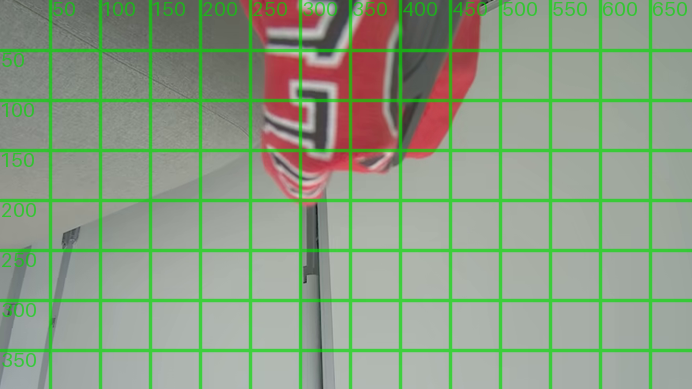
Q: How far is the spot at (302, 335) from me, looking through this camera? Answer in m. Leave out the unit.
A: 0.726
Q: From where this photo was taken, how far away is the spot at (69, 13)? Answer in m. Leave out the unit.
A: 0.359
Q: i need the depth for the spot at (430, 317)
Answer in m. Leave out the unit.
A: 0.597
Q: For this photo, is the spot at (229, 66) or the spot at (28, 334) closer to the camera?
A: spot at (229, 66)
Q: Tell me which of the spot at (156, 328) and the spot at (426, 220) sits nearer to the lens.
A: spot at (426, 220)
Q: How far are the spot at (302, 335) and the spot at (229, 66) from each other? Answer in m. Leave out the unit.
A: 0.486
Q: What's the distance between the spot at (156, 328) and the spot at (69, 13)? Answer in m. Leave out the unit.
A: 0.824
